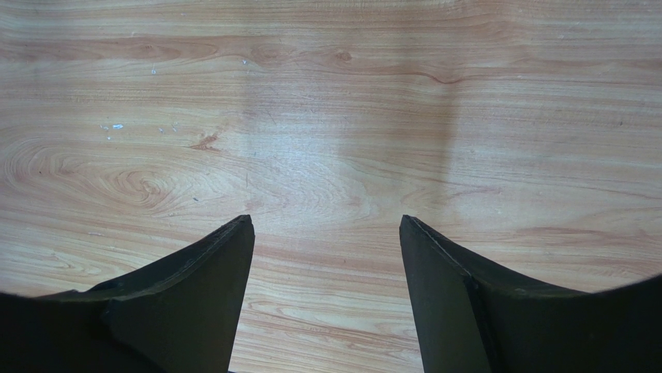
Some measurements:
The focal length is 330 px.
The point at <419, 321> sits 11.8 cm from the camera.
The distance from the camera to the point at <597, 237> exceeds that to the point at <173, 332> by 11.7 cm.
The photo places the point at <568, 210> at a depth of 19.1 cm.
The point at <197, 35> sits 21.3 cm from the camera.
As far as I can tell, the point at <467, 321> is 7.7 cm from the camera.
